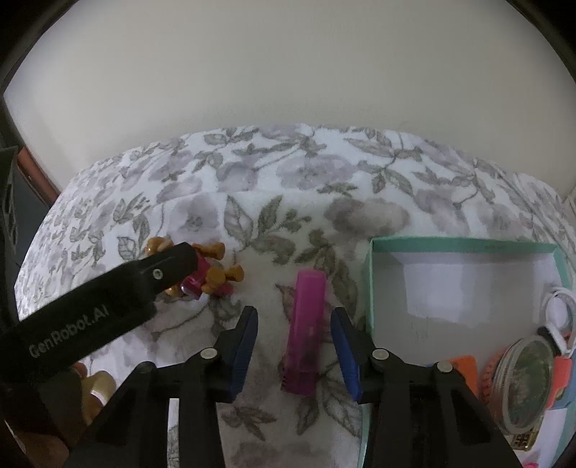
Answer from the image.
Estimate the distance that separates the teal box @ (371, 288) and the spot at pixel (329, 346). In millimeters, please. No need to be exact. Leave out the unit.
47
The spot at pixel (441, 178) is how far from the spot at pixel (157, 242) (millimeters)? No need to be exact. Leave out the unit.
274
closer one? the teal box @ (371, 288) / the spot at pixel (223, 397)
spot at pixel (223, 397)
